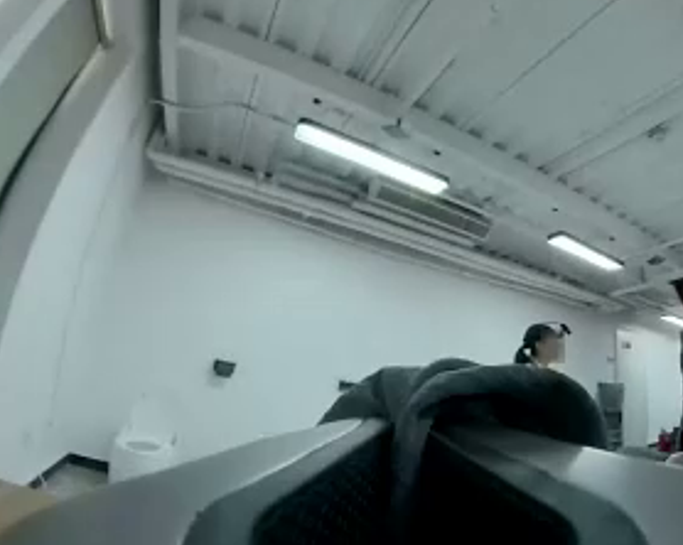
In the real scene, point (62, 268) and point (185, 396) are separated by 136 centimeters, point to point.
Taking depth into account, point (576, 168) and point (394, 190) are 148 centimeters apart.
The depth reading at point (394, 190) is 302 centimeters.
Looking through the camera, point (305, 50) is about 198 centimeters away.
